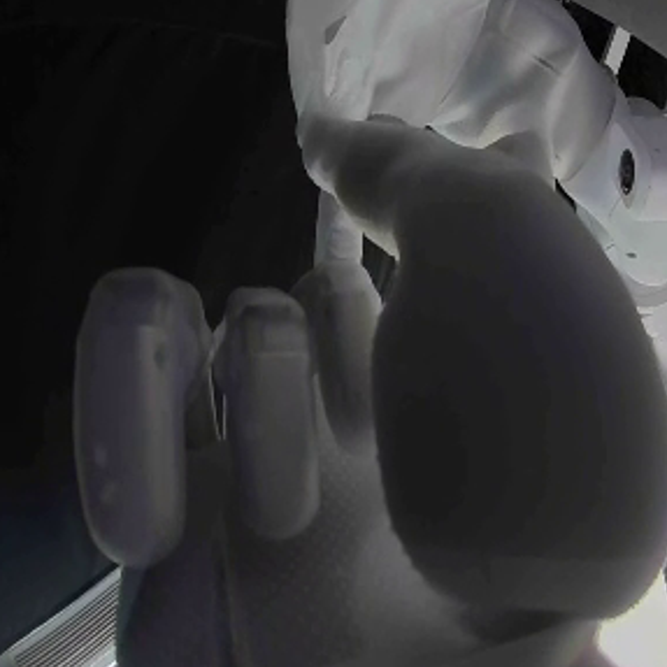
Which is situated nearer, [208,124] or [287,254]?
[208,124]

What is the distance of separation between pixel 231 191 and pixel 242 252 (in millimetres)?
136

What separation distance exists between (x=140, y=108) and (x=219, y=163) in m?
0.182

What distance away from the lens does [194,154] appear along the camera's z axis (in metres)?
0.504

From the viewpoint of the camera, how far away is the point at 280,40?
0.486 metres

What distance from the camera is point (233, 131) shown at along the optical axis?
0.534m

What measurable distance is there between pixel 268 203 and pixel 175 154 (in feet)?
0.816

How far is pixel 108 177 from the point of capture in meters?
0.412

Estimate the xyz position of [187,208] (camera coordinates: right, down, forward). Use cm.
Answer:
(-28.6, -18.0, 55.1)

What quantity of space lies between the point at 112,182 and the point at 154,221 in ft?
0.337

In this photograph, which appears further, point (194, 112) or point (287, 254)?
point (287, 254)

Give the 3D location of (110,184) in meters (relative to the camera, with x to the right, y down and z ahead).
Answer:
(-0.371, -0.172, 0.420)

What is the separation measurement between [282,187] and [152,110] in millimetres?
338

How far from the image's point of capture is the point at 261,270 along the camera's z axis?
781mm

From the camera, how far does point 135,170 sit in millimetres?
442

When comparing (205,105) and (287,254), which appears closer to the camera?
(205,105)

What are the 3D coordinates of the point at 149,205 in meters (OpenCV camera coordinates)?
(-0.333, -0.166, 0.493)

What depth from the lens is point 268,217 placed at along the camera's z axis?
0.712 m

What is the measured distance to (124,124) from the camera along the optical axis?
1.270 feet

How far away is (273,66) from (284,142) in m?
0.144

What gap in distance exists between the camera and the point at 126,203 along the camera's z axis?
1.503 ft
